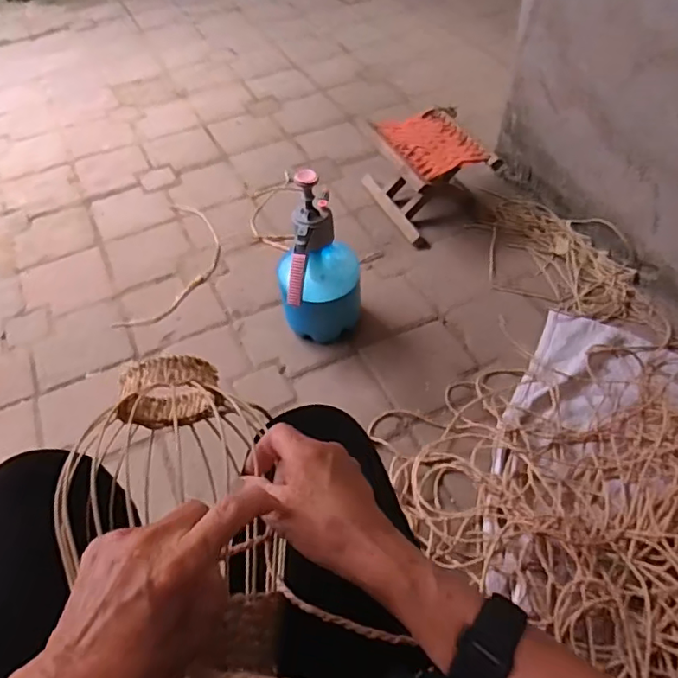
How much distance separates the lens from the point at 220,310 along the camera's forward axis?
1226mm

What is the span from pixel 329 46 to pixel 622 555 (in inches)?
78.71

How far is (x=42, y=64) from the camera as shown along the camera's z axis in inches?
82.44

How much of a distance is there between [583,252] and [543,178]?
22.6cm

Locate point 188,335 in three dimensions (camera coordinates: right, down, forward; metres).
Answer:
(-0.325, -0.009, 1.200)

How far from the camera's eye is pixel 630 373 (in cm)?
111.9

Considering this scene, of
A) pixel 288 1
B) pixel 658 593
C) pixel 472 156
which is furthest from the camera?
pixel 288 1

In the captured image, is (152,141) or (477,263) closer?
(477,263)

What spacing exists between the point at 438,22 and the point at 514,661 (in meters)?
2.439

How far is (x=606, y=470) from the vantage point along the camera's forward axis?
0.974 m

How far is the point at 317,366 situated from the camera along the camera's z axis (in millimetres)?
1137

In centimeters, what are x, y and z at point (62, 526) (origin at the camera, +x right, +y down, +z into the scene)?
(-20.4, 13.8, 41.6)

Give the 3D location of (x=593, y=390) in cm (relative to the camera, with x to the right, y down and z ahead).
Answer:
(49.3, 9.9, 109.2)

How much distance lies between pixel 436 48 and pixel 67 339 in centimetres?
166.9

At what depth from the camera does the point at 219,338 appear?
1.189 metres

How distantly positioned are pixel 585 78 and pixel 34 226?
4.525ft

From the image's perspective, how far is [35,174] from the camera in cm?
161.6

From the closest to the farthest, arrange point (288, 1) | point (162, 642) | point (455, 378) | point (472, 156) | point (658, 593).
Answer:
1. point (162, 642)
2. point (658, 593)
3. point (455, 378)
4. point (472, 156)
5. point (288, 1)

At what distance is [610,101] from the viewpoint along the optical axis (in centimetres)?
113.8

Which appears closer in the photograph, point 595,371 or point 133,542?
point 133,542

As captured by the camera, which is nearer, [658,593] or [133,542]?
[133,542]

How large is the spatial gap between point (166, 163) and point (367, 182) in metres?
0.613

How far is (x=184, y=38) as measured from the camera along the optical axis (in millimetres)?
2212
